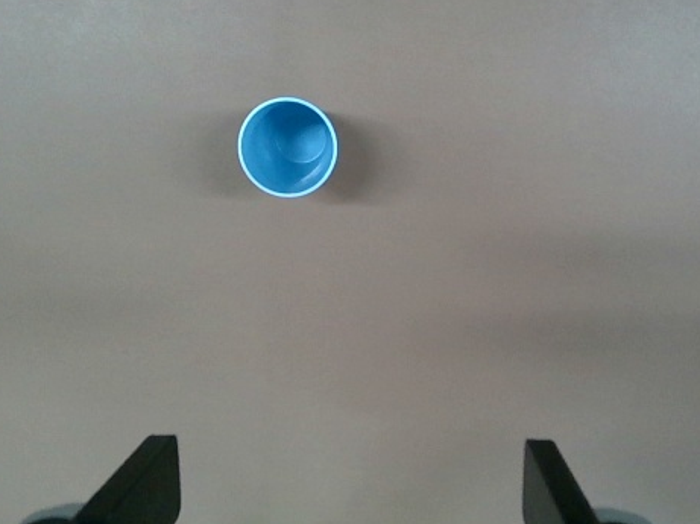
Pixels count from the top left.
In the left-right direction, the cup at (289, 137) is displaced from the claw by 8.7 centimetres left.
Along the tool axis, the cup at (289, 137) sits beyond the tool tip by 41.7 centimetres.
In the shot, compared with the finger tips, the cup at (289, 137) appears higher.
